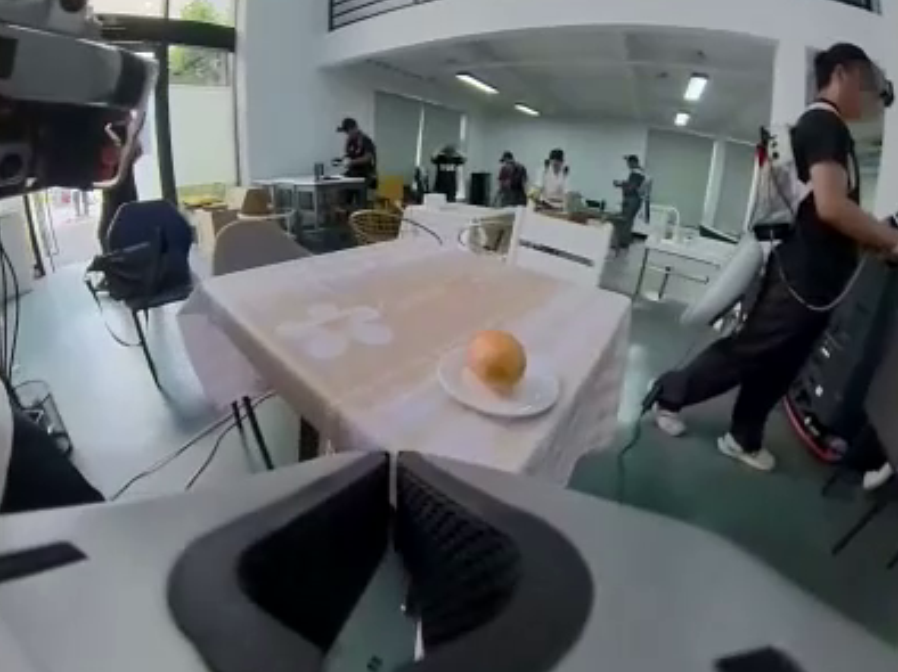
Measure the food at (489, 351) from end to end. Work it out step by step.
Real size ~ 7.5 cm
Edges: (472, 337), (521, 378)
Size in the image = sqrt((521 - 472)**2 + (378 - 337)**2) = 64 px
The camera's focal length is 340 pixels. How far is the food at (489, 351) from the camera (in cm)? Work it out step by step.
Distance from the camera = focal length * real size / size in the image = 340 * 7.5 / 64 = 39.8 cm
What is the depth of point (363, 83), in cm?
502.9
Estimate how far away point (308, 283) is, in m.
0.72
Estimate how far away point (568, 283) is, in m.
0.80
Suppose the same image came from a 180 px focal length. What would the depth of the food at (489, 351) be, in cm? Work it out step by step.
Distance from the camera = focal length * real size / size in the image = 180 * 7.5 / 64 = 21.1 cm
